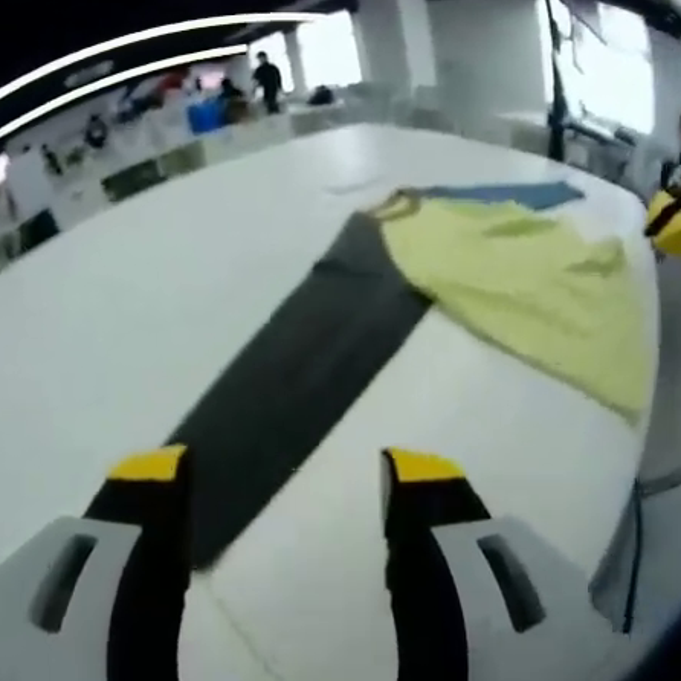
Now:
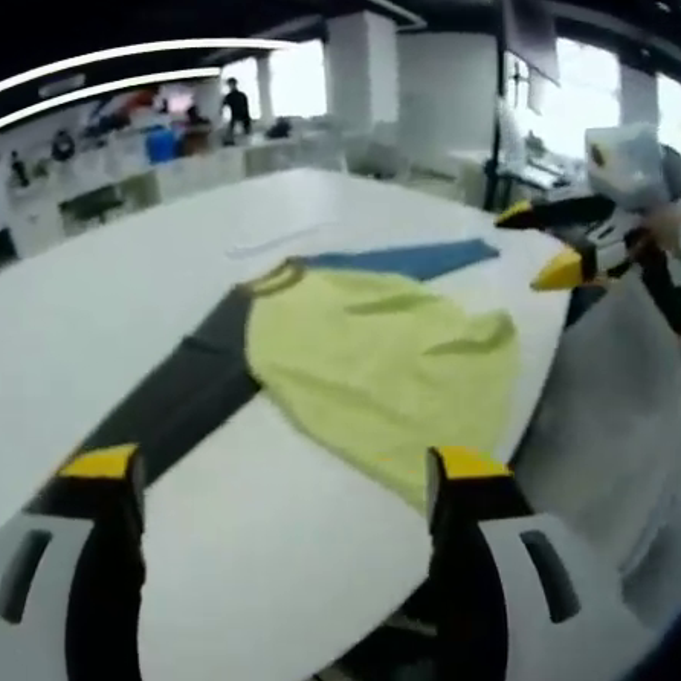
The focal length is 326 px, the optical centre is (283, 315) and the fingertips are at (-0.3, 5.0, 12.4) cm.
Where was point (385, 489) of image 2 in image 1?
[581, 393]
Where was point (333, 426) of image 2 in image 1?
[516, 334]
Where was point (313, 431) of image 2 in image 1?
[498, 338]
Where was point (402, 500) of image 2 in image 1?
[600, 403]
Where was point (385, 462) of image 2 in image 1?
[572, 366]
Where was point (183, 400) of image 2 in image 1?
[347, 320]
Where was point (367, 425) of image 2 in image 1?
[545, 332]
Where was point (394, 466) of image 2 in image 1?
[583, 370]
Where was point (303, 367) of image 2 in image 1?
[463, 281]
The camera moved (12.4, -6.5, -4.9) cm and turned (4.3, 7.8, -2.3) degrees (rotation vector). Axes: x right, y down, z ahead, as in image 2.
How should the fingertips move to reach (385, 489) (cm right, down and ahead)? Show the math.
In image 1: (581, 393)
Lens distortion: too large to triangulate
Depth by eye ≈ 24.7 cm
Right of the camera ≈ 9.0 cm
Down from the camera ≈ 15.3 cm
Offset = (right, down, depth) - fingertips = (9.0, 15.3, 24.7) - (-0.3, 5.0, 12.4) = (9.3, 10.3, 12.3) cm
Between the fingers? no
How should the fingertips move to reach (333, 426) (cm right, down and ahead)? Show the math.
In image 1: (516, 334)
Lens distortion: too large to triangulate
Depth by eye ≈ 30.6 cm
Right of the camera ≈ 5.0 cm
Down from the camera ≈ 11.0 cm
Offset = (right, down, depth) - fingertips = (5.0, 11.0, 30.6) - (-0.3, 5.0, 12.4) = (5.3, 6.0, 18.2) cm
Between the fingers? no
